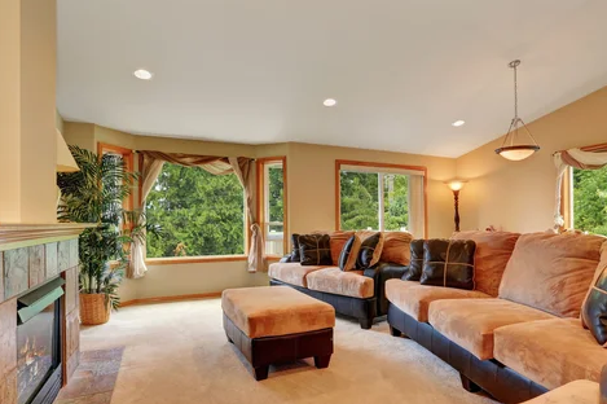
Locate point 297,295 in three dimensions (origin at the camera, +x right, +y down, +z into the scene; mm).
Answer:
(-46, 764, 2782)

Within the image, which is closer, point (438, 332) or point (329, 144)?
point (438, 332)

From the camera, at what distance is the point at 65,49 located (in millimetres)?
3112

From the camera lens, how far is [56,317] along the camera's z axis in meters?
2.40

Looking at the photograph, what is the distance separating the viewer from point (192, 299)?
195 inches

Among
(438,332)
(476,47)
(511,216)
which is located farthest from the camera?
(511,216)

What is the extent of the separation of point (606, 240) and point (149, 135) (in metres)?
5.12

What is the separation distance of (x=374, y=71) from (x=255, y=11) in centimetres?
148

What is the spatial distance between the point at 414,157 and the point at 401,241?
271 cm

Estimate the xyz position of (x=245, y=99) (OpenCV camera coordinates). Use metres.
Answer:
(-0.66, -1.18, 4.10)

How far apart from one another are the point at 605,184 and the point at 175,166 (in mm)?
5905

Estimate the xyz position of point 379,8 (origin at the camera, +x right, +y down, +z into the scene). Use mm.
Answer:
(623, -1553, 2819)

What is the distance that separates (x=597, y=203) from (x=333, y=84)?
12.6ft

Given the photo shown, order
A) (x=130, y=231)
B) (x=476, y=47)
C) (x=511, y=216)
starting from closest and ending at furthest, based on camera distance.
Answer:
(x=476, y=47), (x=130, y=231), (x=511, y=216)

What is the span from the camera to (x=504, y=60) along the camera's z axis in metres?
3.61

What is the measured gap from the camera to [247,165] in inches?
213

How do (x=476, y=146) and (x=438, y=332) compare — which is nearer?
(x=438, y=332)

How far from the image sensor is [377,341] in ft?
9.99

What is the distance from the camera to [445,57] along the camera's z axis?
11.5 ft

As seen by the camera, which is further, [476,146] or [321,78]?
[476,146]

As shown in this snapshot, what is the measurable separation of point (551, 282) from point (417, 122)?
3283 mm

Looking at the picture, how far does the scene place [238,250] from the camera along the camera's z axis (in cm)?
548

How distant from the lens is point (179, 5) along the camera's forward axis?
2.70 meters
